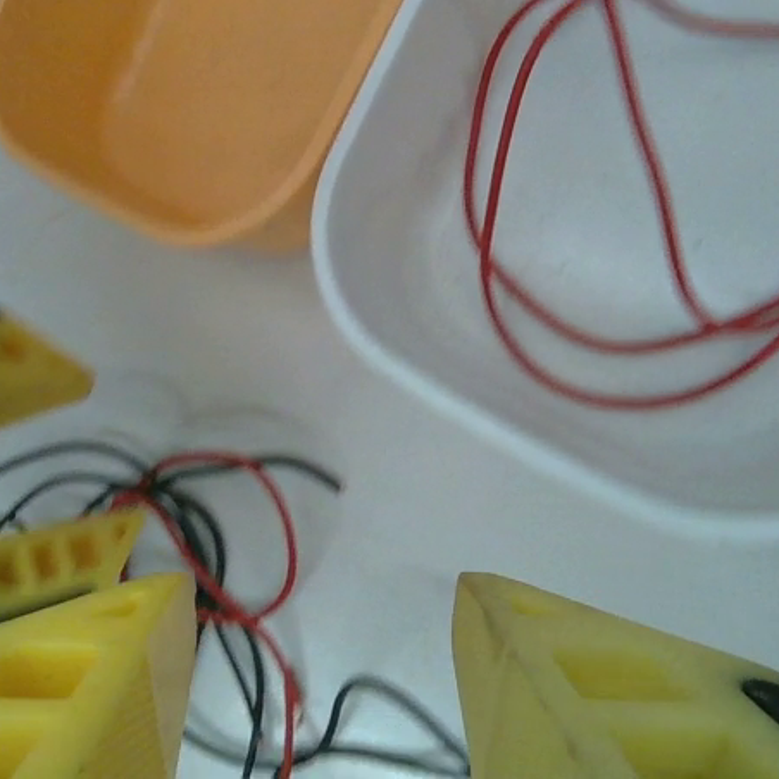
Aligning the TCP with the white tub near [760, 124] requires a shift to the right.
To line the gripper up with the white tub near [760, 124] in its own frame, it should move 0.135 m right and 0.045 m up.
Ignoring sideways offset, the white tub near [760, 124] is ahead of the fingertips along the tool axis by 0.152 m.
